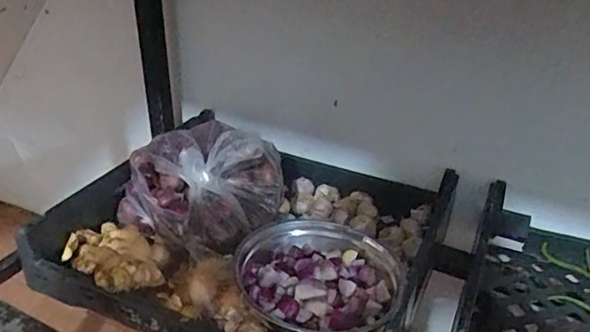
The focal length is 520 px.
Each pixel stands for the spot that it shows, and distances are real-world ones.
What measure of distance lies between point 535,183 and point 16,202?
4.700ft

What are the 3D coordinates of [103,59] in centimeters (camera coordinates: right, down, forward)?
(-42.7, -23.7, 117.3)

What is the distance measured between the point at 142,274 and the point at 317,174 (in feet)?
1.48

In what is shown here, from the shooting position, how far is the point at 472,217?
983mm

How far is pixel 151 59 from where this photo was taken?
1.07 meters

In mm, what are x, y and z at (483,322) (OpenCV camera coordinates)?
(272, 225, 758)

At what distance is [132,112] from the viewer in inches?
47.34

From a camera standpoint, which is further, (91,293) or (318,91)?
(318,91)

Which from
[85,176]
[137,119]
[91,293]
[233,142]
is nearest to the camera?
[91,293]

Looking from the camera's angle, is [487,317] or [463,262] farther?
[463,262]

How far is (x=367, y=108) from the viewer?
1.05 metres

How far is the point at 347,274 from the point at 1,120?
1223mm

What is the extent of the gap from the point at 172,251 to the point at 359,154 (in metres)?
0.42

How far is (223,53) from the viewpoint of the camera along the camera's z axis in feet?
3.59

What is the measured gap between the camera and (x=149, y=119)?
1170 mm

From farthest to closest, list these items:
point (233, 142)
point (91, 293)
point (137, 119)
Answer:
point (137, 119) > point (233, 142) > point (91, 293)

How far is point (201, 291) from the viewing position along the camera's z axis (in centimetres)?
73.3

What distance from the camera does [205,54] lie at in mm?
1129

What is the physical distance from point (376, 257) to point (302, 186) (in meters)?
0.30

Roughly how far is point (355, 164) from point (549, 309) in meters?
0.42

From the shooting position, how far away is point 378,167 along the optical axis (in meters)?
1.03

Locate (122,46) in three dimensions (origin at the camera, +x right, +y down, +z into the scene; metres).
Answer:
(-0.362, -0.251, 1.101)

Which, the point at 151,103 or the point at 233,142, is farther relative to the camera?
the point at 151,103
